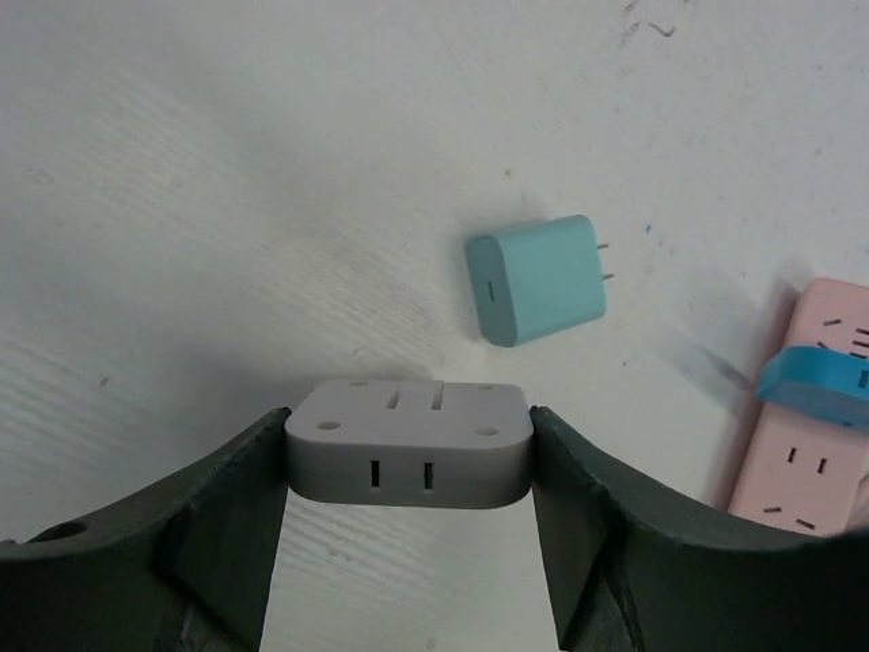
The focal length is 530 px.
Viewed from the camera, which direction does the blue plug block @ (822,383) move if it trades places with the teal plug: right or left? left
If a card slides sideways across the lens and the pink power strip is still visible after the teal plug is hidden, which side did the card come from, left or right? left
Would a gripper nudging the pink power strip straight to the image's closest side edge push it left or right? right
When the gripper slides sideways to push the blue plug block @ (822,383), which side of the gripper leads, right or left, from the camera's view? right
